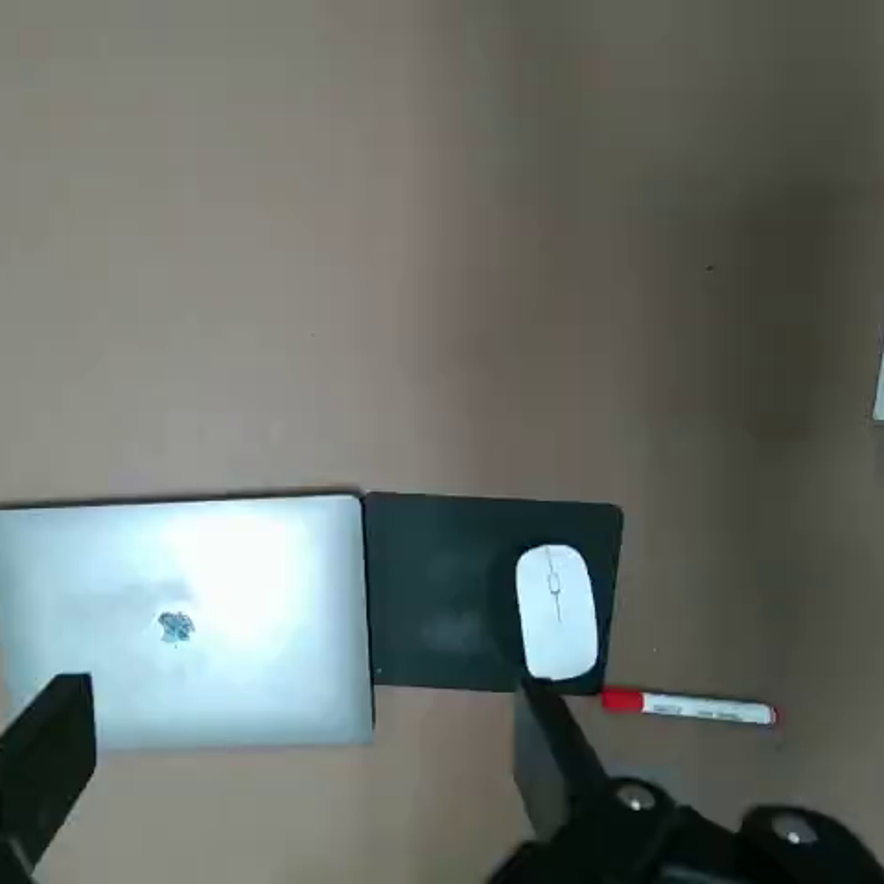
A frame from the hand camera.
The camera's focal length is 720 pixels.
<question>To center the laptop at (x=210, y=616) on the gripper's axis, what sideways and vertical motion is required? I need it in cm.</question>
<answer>10.9 to the left / 13.3 down</answer>
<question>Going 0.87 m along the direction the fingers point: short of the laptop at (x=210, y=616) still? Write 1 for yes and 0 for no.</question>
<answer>0</answer>
